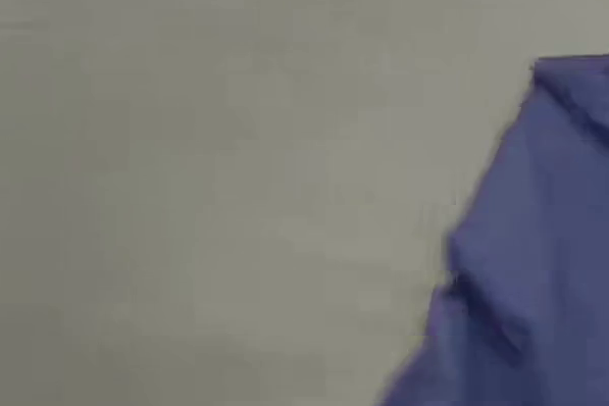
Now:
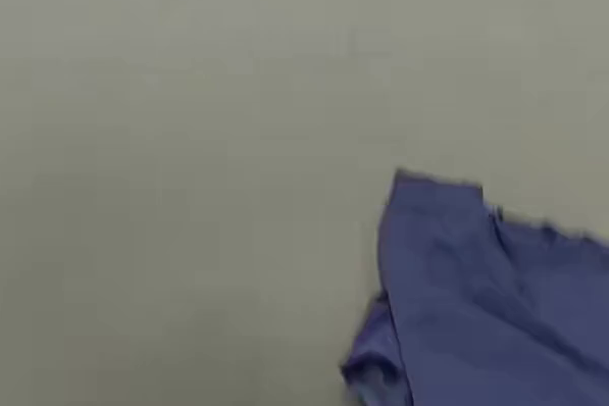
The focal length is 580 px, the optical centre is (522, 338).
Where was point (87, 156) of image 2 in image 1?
out of view
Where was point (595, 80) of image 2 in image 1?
out of view
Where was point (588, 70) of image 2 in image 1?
out of view
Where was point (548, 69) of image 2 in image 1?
out of view
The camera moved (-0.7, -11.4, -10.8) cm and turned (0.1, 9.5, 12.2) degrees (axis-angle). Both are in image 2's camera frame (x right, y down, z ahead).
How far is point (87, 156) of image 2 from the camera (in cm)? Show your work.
Match in image 1: out of view, so can't triangulate
Depth: about 46.0 cm
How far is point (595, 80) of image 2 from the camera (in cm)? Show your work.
Match in image 1: out of view, so can't triangulate
Depth: about 79.1 cm
